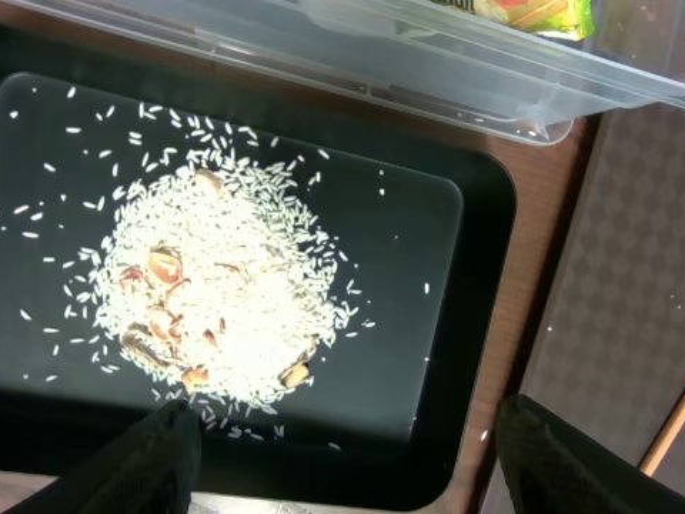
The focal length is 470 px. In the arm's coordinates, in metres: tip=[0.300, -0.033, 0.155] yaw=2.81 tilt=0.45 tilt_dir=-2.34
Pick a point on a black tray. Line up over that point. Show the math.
Black tray: at (30, 433)
Where the gripper would land: (281, 304)
Gap right in the image: about -0.125 m
Gap up in the image: about -0.064 m
Image right, in the arm's axes = (cos(yaw), sin(yaw)) = (cos(2.81), sin(2.81)) = (-0.946, 0.326)
Image up, in the arm's axes = (-sin(yaw), cos(yaw)) = (-0.326, -0.946)
Move = gap right * image right + gap up * image up = -0.125 * (-0.946, 0.326) + (-0.064) * (-0.326, -0.946) = (0.139, 0.020) m
Target = tip + move = (0.300, -0.033) + (0.139, 0.020) = (0.439, -0.013) m
Distance to move = sqrt(0.139^2 + 0.020^2) = 0.140 m
Lined up to begin with (within 0.02 m)? 0.140 >= 0.02, so no
